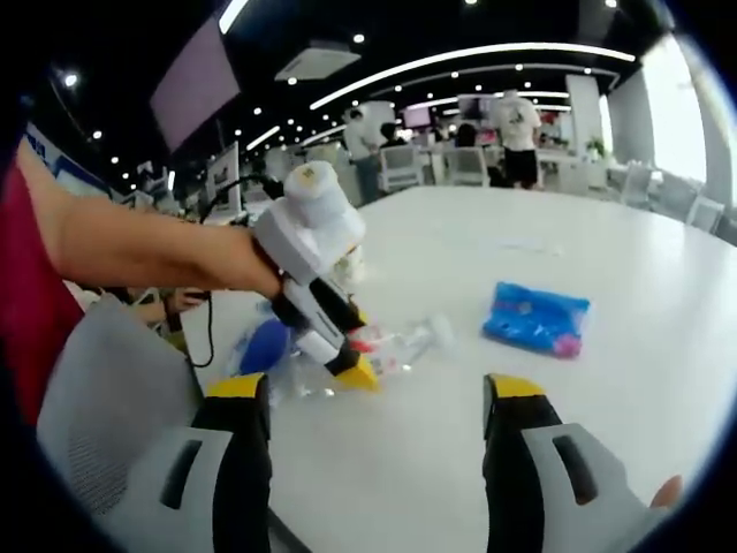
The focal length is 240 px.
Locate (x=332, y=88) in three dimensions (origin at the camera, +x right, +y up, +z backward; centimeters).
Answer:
(-83.4, 373.3, -389.0)

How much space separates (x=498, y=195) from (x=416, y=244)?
0.549 meters

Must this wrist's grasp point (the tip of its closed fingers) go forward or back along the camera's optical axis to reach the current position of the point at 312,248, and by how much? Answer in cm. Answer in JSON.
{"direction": "forward", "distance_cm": 3.8}

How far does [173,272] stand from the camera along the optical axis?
14.9cm

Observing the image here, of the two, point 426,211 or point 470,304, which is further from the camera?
point 426,211

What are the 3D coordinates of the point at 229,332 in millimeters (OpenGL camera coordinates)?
(-258, -109, -375)

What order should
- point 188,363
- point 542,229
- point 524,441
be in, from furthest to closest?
point 542,229, point 188,363, point 524,441

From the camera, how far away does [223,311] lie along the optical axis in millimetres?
448

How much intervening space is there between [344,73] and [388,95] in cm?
135.4

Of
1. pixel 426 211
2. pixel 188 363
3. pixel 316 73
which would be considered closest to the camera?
pixel 188 363

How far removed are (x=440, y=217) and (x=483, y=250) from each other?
26.5 cm

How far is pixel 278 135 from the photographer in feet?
14.593

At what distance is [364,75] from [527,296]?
493.8cm

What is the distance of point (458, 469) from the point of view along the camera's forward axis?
0.141m

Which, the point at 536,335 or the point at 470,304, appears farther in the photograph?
the point at 470,304

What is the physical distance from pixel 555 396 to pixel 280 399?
293 mm

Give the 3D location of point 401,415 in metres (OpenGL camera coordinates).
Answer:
(0.027, -0.137, -0.203)

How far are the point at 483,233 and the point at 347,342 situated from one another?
47.1 centimetres

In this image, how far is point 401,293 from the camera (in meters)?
0.392

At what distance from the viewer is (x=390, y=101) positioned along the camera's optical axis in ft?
14.701

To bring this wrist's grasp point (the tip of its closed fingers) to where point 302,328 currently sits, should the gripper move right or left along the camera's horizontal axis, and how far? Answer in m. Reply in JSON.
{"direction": "left", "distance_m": 0.065}

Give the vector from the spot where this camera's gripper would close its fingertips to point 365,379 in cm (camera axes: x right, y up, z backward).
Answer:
(-1.8, -3.9, -7.2)

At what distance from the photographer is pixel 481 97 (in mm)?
2394

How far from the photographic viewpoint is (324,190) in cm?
15.0

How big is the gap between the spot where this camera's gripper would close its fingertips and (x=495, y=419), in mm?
68

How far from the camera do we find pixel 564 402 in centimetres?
15.6
